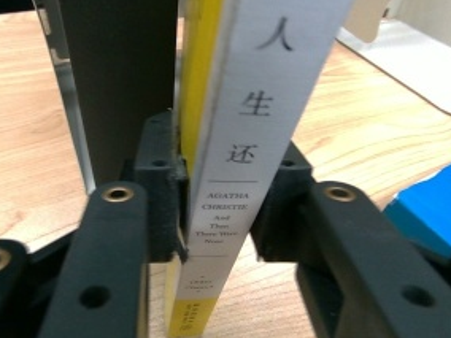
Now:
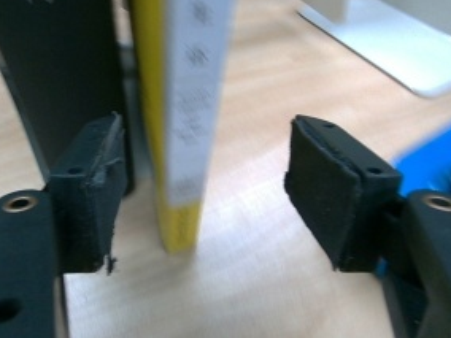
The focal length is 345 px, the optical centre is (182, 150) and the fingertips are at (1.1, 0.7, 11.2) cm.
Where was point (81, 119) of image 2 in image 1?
[135, 116]
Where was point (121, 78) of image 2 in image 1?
[174, 79]
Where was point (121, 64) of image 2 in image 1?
[175, 65]
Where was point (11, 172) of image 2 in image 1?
[48, 165]
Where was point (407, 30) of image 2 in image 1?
[435, 54]
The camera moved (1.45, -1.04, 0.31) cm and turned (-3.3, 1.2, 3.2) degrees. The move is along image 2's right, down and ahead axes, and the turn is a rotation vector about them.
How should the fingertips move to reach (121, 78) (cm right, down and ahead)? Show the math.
Same point in image 1: (174, 79)
Lens distortion: small
With the camera's turn undone = (174, 79) rotated by (3.3, -1.2, -3.2) degrees = (162, 59)
Shift in x = 162 - 121 = 41 px
Pixels from centre = 162 - 182 = -20 px
Depth = (focal length * move right - pixels from centre * move ahead) / shift = (345 * 1.45 - (-20) * 0.31) / 41 = (500.25 - (-6.2)) / 41 = 506.45 / 41 = 12.4 cm
Right of the camera = (x - centre x) * depth / focal length = (121 - 182) * 12.4 / 345 = -2.2 cm
Down from the camera = (y - centre y) * depth / focal length = (78 - 150) * 12.4 / 345 = -2.6 cm
From the fingertips = (right, down, depth) - fingertips = (-2.2, -2.6, 12.4) - (1.1, 0.7, 11.2) = (-3.3, -3.3, 1.2) cm
Between the fingers? no
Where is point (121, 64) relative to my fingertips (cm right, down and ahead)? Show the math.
Same point in image 1: (175, 65)
Lens distortion: small
With the camera's turn undone = (175, 65) rotated by (3.3, -1.2, -3.2) degrees = (162, 44)
Shift in x = 162 - 121 = 41 px
Pixels from centre = 162 - 182 = -20 px
Depth = (focal length * move right - pixels from centre * move ahead) / shift = (345 * 1.45 - (-20) * 0.31) / 41 = (500.25 - (-6.2)) / 41 = 506.45 / 41 = 12.4 cm
Right of the camera = (x - centre x) * depth / focal length = (121 - 182) * 12.4 / 345 = -2.2 cm
Down from the camera = (y - centre y) * depth / focal length = (64 - 150) * 12.4 / 345 = -3.1 cm
From the fingertips = (right, down, depth) - fingertips = (-2.2, -3.1, 12.4) - (1.1, 0.7, 11.2) = (-3.3, -3.8, 1.2) cm
Between the fingers? no
